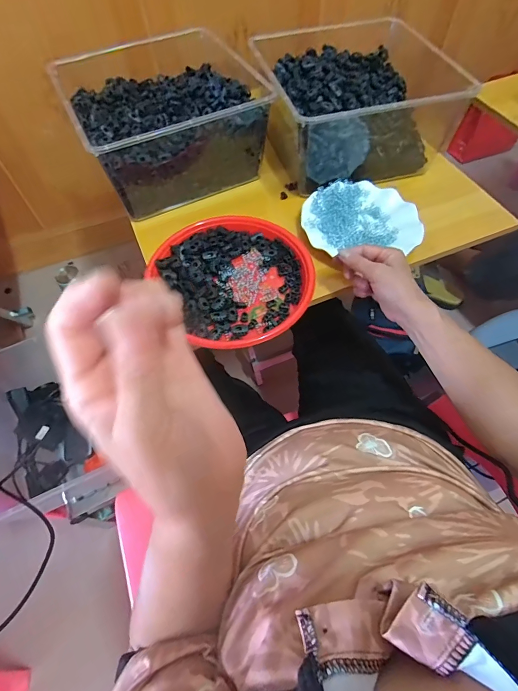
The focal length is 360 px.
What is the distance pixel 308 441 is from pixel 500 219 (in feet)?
1.796

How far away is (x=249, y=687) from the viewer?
211mm

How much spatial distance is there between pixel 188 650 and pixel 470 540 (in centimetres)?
21.8

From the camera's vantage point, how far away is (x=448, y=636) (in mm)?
190

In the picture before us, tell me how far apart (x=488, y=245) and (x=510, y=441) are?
2.345 ft

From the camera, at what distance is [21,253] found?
1.177 metres

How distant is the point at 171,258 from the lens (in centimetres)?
53.4

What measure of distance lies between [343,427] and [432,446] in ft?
0.344

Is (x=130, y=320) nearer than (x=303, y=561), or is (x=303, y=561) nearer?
(x=130, y=320)

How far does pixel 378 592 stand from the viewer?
0.774 feet

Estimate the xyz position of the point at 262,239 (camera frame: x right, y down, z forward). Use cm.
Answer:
(0.6, -16.8, 57.4)

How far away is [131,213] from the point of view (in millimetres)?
609

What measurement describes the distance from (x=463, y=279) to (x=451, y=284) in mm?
57

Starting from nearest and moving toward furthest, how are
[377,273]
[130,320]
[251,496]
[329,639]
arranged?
1. [130,320]
2. [329,639]
3. [251,496]
4. [377,273]

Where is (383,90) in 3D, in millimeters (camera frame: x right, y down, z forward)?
(230, -468, 666)

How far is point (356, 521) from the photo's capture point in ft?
0.992

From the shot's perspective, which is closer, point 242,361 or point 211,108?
point 211,108

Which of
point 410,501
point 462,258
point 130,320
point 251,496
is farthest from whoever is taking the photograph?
point 462,258

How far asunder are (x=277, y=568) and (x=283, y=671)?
0.064m

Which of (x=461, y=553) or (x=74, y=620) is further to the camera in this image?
(x=74, y=620)

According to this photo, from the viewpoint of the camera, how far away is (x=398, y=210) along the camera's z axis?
59.7 cm

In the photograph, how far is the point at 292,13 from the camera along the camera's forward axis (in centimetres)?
90.8

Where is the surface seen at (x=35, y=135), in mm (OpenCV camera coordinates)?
(-582, -547, 942)
